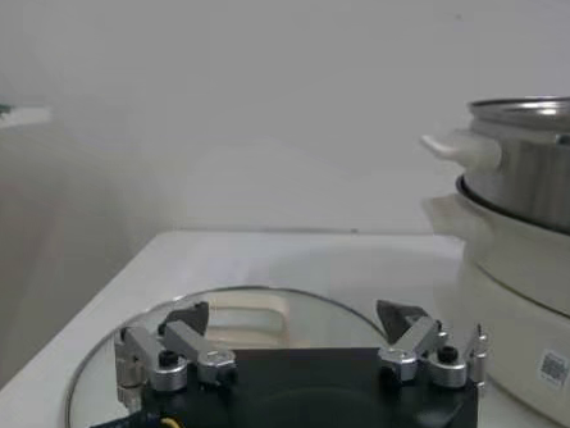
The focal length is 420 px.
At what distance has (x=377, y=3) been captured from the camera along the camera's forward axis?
58.4cm

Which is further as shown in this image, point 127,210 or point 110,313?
point 127,210

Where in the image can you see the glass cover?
[245,323]

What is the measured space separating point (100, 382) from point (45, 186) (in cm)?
47.0

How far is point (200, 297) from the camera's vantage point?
0.489 m

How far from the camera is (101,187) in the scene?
27.36 inches

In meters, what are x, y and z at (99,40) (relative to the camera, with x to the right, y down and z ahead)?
(-0.280, -0.261, 0.619)

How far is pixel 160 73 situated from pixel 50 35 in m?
0.176

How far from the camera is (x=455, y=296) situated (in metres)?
0.493

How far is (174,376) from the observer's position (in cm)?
15.2

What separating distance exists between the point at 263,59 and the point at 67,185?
38.9 cm

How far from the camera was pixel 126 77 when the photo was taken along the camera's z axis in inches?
24.99

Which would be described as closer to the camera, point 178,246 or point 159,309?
point 159,309

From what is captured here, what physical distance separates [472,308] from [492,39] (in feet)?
1.376

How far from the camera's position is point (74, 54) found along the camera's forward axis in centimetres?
62.7

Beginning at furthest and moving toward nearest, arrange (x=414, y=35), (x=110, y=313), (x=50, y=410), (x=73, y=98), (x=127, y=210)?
(x=127, y=210)
(x=73, y=98)
(x=414, y=35)
(x=110, y=313)
(x=50, y=410)

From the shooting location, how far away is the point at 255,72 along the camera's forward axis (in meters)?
0.623

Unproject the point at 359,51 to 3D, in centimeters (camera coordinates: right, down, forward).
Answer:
(10.6, -23.3, 60.6)
